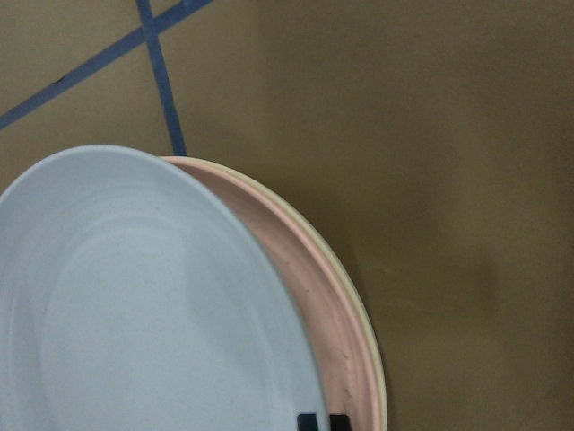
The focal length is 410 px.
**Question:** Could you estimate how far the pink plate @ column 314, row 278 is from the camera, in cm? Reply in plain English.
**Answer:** Seen from the camera, the pink plate @ column 314, row 278 lies at a depth of 19.1 centimetres.

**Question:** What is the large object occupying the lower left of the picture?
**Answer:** It is a smooth, pale bluish-white dish, resembling a plate or shallow bowl.

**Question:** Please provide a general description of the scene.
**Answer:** A pale, bluish-white dish overlaps a pinkish dish with a cream rim. Both rest on a tan surface marked with dark blue-grey lines, and a small dark item is partly visible at the bottom edge.

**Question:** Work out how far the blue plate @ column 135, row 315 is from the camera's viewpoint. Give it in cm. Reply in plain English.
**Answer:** From the lens, the blue plate @ column 135, row 315 is about 20.4 centimetres away.

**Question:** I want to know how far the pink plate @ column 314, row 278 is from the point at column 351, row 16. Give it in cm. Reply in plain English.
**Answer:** Measured in 3D, the distance from the pink plate @ column 314, row 278 to the point at column 351, row 16 is 12.1 centimetres.

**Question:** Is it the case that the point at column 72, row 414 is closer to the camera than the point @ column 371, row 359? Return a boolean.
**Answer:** False

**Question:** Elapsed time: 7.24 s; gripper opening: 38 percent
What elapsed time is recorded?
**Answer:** The recorded elapsed time is 7.24 s.

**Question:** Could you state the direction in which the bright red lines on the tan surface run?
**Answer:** The lines on the tan surface are not bright red but dark blue-grey, and they cross each other in the upper left.

